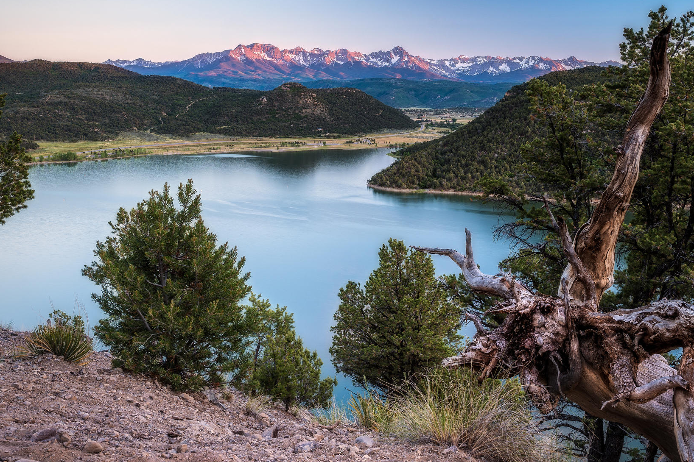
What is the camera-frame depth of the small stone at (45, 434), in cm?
273.0
